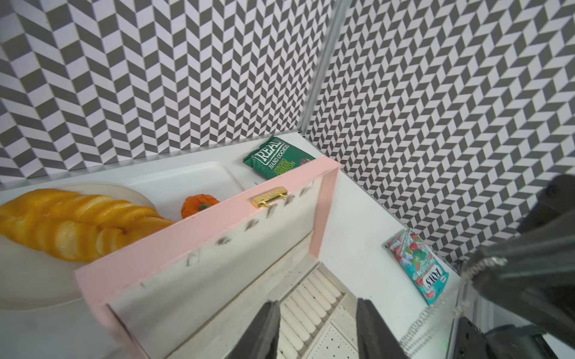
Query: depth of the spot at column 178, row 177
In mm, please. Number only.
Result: 461
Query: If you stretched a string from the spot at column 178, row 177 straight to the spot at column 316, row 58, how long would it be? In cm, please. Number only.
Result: 56.5
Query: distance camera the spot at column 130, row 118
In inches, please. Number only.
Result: 16.3
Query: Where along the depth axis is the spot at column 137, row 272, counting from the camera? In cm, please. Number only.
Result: 11.7
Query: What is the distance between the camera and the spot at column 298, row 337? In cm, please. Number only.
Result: 28.0
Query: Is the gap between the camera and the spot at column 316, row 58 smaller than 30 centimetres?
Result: nope
